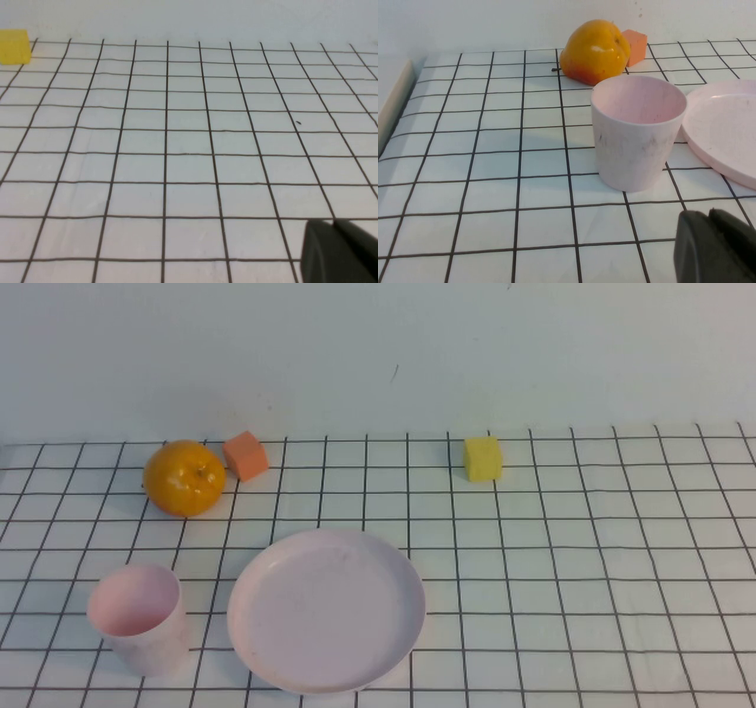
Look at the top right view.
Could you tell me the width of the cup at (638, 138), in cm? 6.8 cm
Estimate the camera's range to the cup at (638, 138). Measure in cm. 27.3 cm
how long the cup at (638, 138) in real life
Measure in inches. 4.1 in
